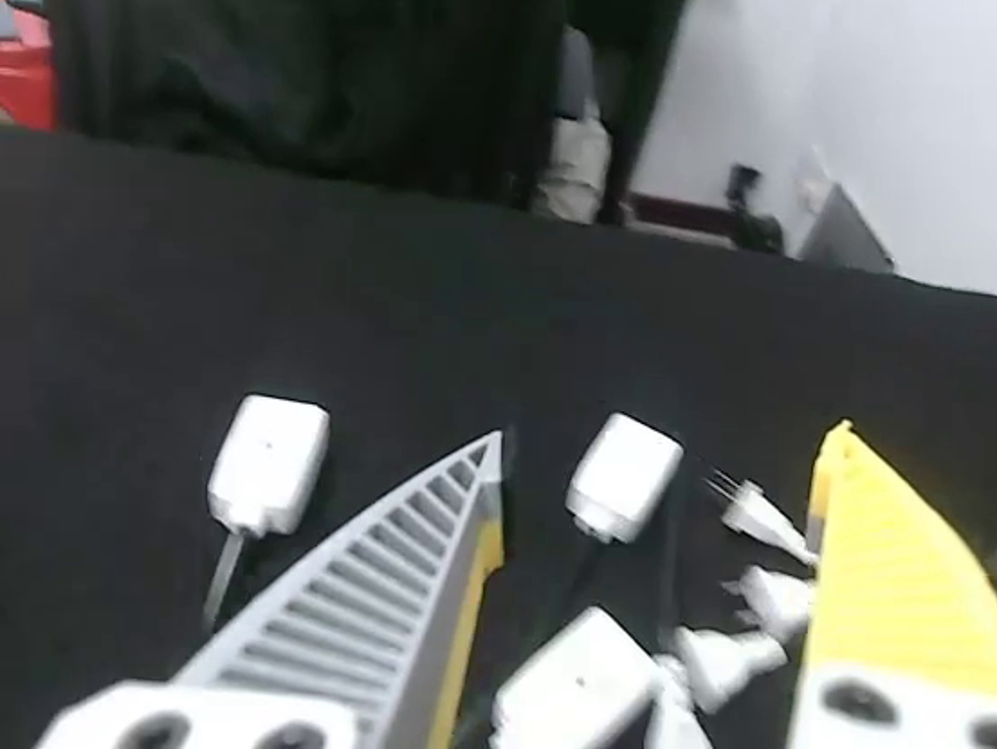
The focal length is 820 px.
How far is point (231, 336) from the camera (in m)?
0.365
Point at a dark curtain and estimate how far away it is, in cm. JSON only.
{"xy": [327, 9], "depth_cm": 55.6}
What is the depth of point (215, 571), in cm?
28.0
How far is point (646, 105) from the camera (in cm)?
145.7
